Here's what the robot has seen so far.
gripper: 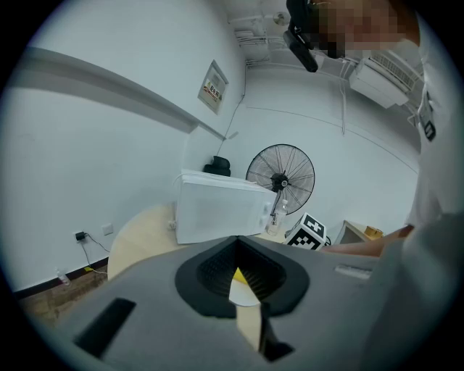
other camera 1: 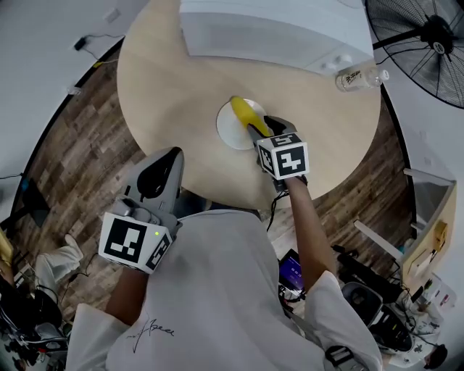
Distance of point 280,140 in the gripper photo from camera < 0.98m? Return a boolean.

false

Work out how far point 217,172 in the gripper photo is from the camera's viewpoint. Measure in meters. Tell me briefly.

Depth: 1.54m.

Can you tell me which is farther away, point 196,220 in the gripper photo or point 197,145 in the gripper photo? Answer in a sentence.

Point 197,145 in the gripper photo is further away.

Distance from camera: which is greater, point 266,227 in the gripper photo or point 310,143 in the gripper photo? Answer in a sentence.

My answer is point 310,143 in the gripper photo.

